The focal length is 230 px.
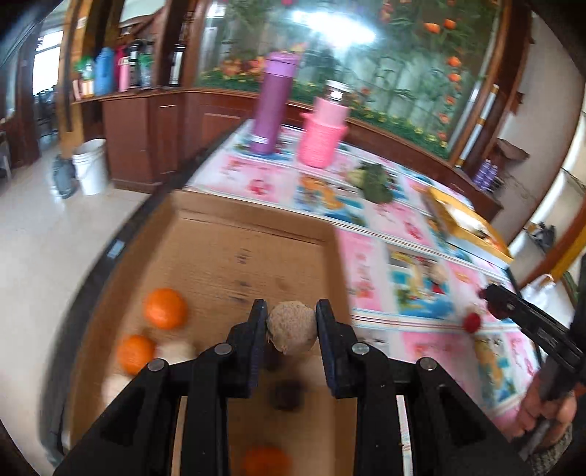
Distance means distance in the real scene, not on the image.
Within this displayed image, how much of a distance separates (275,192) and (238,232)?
117 mm

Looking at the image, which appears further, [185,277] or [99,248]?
[99,248]

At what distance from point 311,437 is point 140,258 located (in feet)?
0.737

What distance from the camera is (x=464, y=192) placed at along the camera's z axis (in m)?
1.205

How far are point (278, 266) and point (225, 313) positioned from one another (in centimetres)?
8.2

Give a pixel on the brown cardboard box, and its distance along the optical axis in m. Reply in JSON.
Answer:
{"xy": [234, 256], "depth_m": 0.239}

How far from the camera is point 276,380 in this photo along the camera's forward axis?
0.527 ft

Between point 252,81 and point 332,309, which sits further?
point 252,81

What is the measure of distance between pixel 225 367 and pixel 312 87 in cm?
139.9

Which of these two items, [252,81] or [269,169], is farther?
[252,81]

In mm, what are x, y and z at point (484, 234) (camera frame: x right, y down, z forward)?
(548, -35, 465)

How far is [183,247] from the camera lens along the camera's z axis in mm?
231

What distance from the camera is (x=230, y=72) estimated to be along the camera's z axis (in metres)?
0.980

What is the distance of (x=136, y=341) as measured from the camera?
0.416ft

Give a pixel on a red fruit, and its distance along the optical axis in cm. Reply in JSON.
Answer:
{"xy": [471, 322], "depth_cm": 23.6}

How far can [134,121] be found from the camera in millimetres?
956

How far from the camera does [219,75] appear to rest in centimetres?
99.2

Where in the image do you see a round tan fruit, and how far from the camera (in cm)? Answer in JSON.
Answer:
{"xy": [292, 330], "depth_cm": 10.5}

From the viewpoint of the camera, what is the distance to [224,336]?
0.176 m

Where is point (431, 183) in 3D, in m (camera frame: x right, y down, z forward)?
(0.430, -0.195, 0.578)
